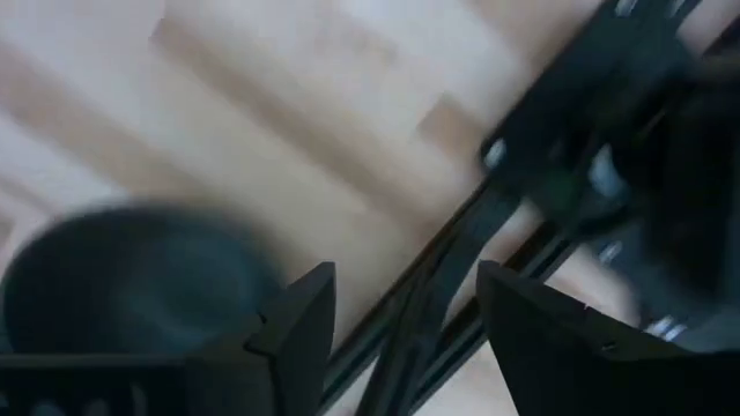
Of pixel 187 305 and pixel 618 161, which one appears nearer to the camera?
pixel 618 161

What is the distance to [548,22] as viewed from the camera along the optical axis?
0.22 meters

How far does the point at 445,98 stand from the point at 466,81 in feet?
0.05

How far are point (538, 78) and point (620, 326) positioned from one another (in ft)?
0.60

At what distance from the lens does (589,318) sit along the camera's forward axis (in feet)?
0.23

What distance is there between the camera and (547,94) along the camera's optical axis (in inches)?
8.39

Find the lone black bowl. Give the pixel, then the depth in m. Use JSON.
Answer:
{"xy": [127, 288], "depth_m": 0.242}

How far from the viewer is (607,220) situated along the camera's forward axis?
236mm

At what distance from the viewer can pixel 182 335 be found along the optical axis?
257 mm

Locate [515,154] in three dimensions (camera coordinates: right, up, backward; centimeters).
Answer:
(8.5, 3.3, -22.2)

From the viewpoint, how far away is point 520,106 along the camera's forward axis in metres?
0.21

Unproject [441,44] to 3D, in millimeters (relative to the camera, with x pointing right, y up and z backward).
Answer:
(42, 99, -224)

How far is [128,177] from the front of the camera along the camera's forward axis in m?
0.24

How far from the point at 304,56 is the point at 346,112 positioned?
0.134 ft

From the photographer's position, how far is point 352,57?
22.4 centimetres

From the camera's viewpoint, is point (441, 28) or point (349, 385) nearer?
point (441, 28)

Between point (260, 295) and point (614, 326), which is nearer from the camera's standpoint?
point (614, 326)

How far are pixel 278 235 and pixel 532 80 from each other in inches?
7.58
